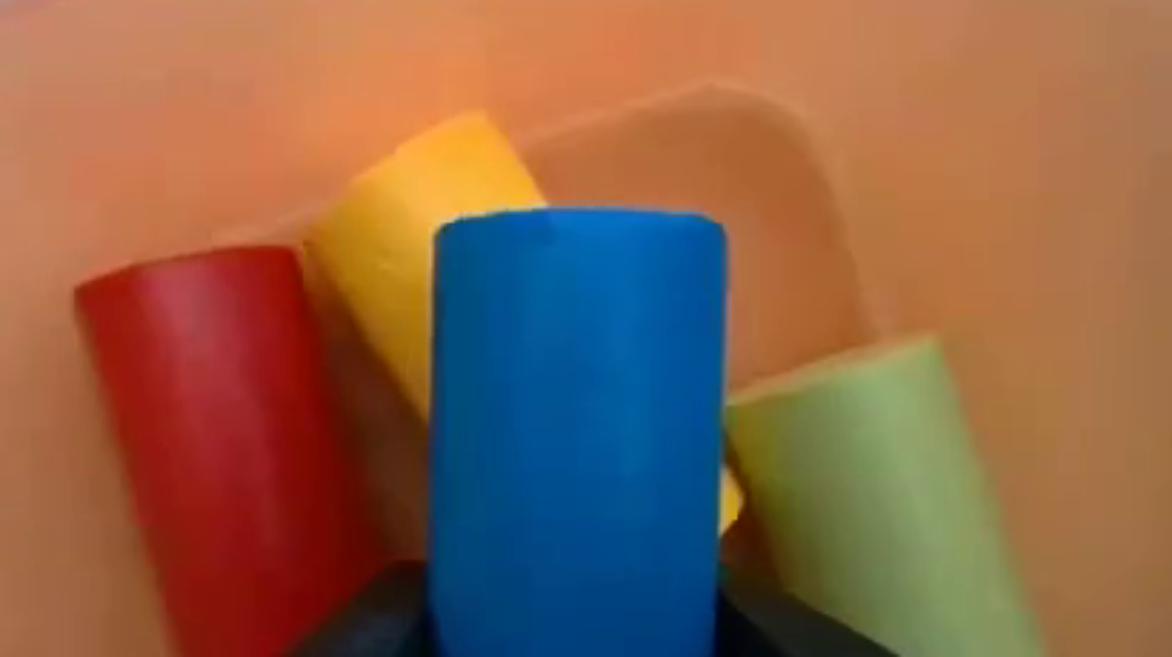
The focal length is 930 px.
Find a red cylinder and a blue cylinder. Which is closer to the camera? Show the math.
Red cylinder: pixel (261, 535), depth: about 11.6 cm
Blue cylinder: pixel (578, 287), depth: about 7.8 cm
Depths: 7.8 < 11.6
Answer: blue cylinder
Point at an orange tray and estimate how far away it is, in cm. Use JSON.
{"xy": [973, 112], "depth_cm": 13.6}
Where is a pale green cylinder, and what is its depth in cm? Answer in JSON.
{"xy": [870, 495], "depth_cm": 10.3}
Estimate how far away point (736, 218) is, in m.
0.138
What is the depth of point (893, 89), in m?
0.136
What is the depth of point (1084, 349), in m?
0.138
